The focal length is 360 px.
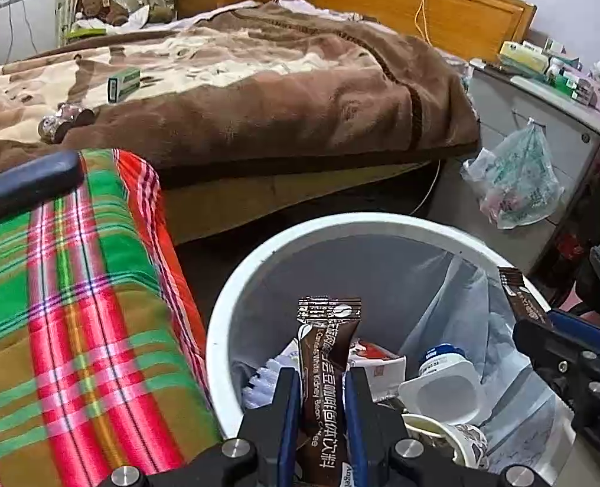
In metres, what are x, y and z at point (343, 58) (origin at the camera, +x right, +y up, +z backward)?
(0.112, 0.514, -0.909)

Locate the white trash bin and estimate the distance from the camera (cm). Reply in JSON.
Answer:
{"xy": [329, 228], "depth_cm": 27.1}

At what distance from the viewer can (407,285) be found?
296 mm

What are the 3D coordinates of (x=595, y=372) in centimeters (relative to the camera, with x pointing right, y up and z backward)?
(10.5, -4.3, -9.1)

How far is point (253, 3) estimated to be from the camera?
1639 mm

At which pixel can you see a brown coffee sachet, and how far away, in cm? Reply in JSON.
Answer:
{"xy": [327, 354], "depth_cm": 12.1}

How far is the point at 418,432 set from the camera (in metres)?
0.193

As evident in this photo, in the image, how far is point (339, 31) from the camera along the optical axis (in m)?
1.027

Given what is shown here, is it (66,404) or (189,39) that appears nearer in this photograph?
(66,404)

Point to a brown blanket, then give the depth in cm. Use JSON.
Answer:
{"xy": [241, 95], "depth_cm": 61.9}

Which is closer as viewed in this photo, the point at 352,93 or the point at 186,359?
the point at 186,359

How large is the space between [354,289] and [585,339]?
18.8 centimetres

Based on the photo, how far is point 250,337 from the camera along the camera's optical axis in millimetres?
224

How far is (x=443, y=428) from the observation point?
19.0 cm

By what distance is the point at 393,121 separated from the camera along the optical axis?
0.774m

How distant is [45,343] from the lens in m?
0.173

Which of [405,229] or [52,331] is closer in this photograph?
[52,331]

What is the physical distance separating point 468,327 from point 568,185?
2.241ft

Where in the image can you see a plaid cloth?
(4,343)

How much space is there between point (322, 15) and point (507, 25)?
0.801 metres

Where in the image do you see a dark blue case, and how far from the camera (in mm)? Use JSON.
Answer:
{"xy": [22, 186], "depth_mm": 269}

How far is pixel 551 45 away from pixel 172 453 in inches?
55.31
